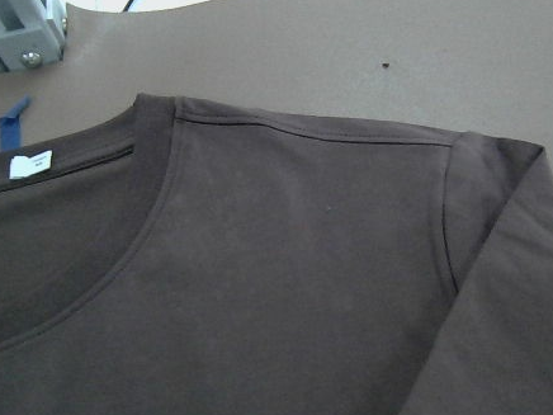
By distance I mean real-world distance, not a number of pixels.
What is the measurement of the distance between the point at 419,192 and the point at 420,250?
0.03 meters

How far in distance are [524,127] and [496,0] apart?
8.7cm

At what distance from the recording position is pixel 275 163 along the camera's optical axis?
26.9 centimetres

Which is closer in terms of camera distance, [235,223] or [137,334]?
[137,334]

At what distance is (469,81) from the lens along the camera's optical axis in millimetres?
281

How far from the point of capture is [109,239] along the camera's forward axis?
0.852ft

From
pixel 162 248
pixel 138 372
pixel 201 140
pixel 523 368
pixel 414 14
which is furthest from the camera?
pixel 414 14

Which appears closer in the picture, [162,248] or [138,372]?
[138,372]

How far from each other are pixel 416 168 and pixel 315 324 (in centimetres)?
8.5

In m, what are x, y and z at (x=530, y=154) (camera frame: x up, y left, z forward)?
(0.024, -0.113, 0.254)

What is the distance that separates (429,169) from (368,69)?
0.221 ft

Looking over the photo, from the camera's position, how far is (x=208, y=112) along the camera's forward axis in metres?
0.29

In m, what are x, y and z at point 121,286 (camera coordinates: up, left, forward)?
(-0.033, 0.064, 0.246)

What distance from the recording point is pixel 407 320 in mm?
222

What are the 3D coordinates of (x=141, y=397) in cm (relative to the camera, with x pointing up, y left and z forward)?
(-7.1, 5.0, 22.0)

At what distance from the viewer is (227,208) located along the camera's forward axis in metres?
0.26

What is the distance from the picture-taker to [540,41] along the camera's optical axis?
28.9 centimetres

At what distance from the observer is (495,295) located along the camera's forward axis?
22.2cm

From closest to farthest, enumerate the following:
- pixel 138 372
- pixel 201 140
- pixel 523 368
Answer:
pixel 523 368 → pixel 138 372 → pixel 201 140

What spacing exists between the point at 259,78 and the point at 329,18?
54 mm

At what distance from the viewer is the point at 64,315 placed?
0.796ft

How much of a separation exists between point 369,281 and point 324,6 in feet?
0.54

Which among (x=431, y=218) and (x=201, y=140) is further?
(x=201, y=140)
